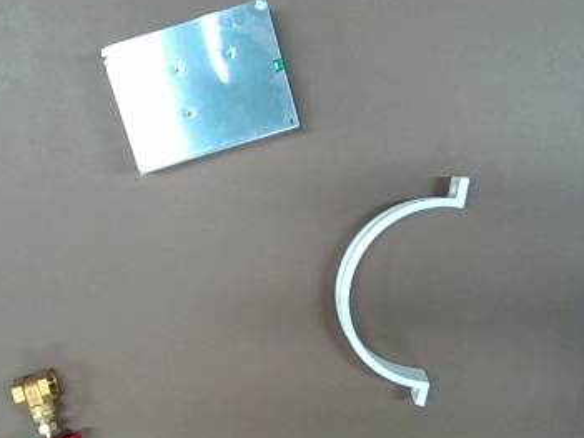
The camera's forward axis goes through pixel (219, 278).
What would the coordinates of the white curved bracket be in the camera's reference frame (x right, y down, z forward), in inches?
(6.3, 3.3, 22.0)
